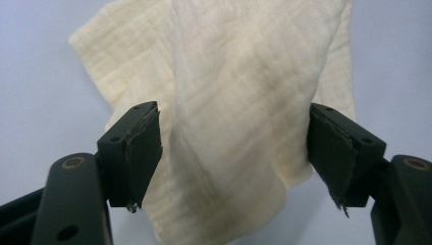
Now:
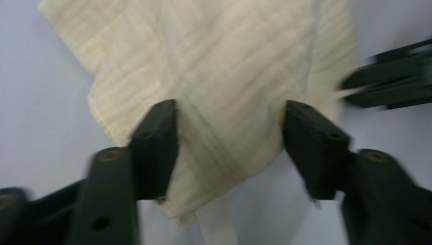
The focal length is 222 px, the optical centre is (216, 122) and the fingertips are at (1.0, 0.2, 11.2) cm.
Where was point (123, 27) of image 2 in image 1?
[147, 66]
